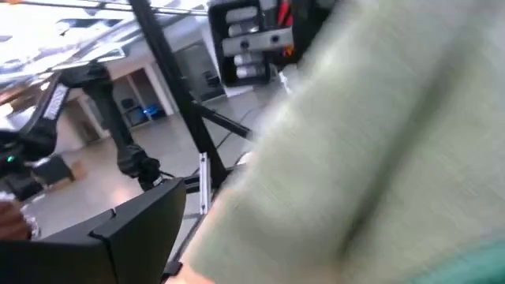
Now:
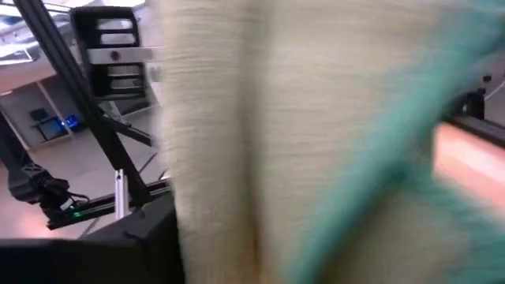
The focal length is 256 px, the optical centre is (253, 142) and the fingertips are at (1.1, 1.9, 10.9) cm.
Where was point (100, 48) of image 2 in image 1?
[231, 38]
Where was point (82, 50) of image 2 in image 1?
[217, 41]
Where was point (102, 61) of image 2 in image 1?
[233, 49]
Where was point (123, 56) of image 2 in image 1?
[251, 43]
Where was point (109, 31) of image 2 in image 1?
[236, 22]
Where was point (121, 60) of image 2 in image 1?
[250, 46]
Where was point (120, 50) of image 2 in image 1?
[249, 37]
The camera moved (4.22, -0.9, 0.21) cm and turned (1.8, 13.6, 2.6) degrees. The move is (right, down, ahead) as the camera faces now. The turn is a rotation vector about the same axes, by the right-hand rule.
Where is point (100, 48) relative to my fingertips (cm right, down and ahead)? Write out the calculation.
Match in image 1: (231, 38)
Lens distortion: small
With the camera's turn undone = (231, 38) rotated by (-1.8, -13.6, -2.6) degrees = (163, 45)
Disparity in x = 163 − 100 = 63 px
Pixels from centre = 163 − 253 = -90 px
Depth = (focal length × move right − pixels from centre × move ahead) / disparity = (256 × 4.22 − (-90) × 0.21) / 63 = (1080.32 − (-18.9)) / 63 = 1099.22 / 63 = 17.4 cm
Right of the camera ≈ -10.5 cm
Down from the camera ≈ -6.5 cm
Offset = (right, down, depth) − fingertips = (-10.5, -6.5, 17.4) − (1.1, 1.9, 10.9) = (-11.6, -8.4, 6.5) cm
If I closed now, would that point be between the fingertips? no
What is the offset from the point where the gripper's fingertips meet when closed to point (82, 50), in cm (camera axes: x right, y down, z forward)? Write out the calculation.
Match in image 1: (217, 41)
Lens distortion: small
With the camera's turn undone = (217, 41) rotated by (-1.8, -13.6, -2.6) degrees = (148, 47)
Disparity in x = 148 − 82 = 66 px
Pixels from centre = 148 − 253 = -105 px
Depth = (focal length × move right − pixels from centre × move ahead) / disparity = (256 × 4.22 − (-105) × 0.21) / 66 = (1080.32 − (-22.05)) / 66 = 1102.37 / 66 = 16.7 cm
Right of the camera ≈ -11.3 cm
Down from the camera ≈ -6.1 cm
Offset = (right, down, depth) − fingertips = (-11.3, -6.1, 16.7) − (1.1, 1.9, 10.9) = (-12.4, -8.0, 5.8) cm
If I closed now, would that point be between the fingertips? no
